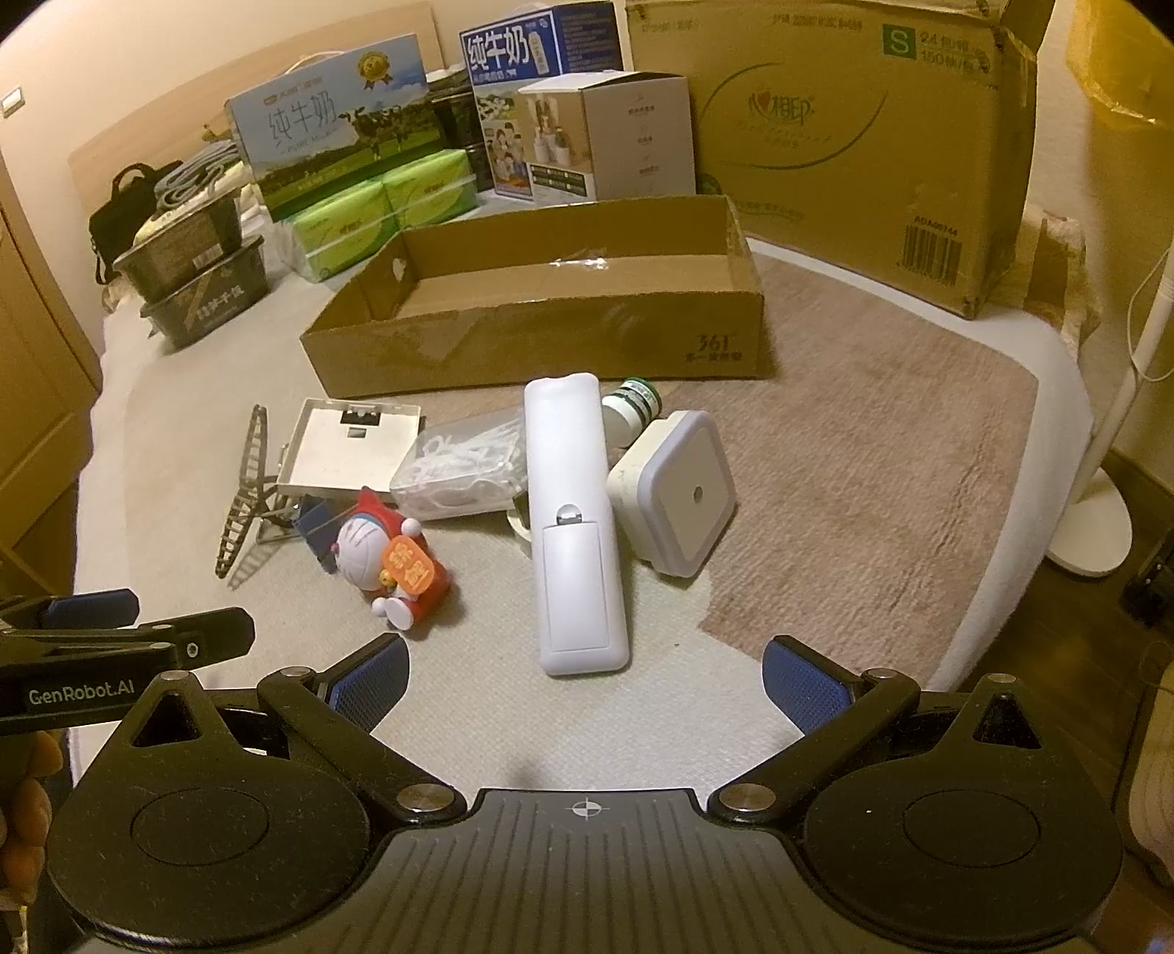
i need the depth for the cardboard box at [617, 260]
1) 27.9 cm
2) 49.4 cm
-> 2
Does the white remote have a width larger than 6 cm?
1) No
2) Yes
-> 1
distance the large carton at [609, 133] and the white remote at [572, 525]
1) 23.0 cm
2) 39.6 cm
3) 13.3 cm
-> 2
